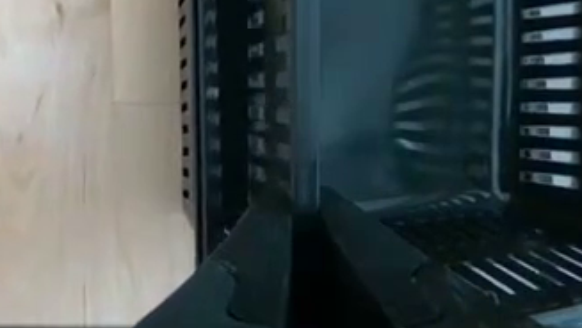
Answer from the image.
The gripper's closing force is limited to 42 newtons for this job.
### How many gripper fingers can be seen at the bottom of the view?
There are two gripper fingers.

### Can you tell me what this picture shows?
It's a close view of dark, slotted plastic baskets or crates beside a pale wood-look surface, with black gripper fingers at the bottom.

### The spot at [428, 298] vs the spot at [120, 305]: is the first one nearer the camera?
Yes

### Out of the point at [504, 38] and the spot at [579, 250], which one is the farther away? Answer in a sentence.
Of the two, the point at [504, 38] and the spot at [579, 250], the farther is the point at [504, 38].

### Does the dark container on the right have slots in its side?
Yes, it has rows of slots.

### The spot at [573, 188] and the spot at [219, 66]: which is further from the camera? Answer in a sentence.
Depth comparison of the spot at [573, 188] and the spot at [219, 66]: the farther is the spot at [573, 188].

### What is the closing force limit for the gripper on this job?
42 newtons.

